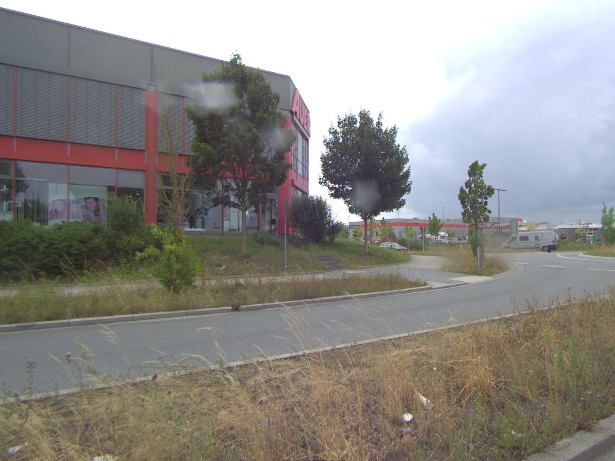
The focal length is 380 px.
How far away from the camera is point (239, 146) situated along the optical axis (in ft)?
53.9

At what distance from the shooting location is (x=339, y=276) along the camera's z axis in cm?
1250

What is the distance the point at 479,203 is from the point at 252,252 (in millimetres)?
14923

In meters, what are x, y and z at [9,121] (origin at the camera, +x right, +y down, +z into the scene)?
(-14.67, -5.16, 19.22)

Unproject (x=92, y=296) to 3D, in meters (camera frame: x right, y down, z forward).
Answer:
(-4.47, 1.33, 8.03)

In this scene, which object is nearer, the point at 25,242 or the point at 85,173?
the point at 25,242

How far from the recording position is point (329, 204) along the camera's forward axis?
79.6 ft

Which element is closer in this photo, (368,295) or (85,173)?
(368,295)

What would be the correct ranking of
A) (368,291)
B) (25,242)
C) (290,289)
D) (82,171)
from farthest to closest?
(82,171) > (25,242) > (368,291) > (290,289)

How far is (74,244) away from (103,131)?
33.0ft

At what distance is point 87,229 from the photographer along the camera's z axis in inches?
548

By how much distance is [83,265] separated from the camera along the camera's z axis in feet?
45.9

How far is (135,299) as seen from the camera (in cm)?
812

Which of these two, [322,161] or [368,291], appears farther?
[322,161]

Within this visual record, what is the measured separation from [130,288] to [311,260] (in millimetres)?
9550

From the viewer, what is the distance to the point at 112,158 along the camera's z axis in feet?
69.6

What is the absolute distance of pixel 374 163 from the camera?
20.0m

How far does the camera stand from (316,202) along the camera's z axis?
23814 mm

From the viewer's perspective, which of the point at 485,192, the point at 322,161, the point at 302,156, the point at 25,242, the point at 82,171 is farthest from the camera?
the point at 302,156

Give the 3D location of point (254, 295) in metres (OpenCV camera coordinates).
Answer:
(-1.34, 1.59, 9.70)

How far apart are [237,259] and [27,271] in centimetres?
751

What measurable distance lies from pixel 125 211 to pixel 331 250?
9.60m

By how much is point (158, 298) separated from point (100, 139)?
16.3 m
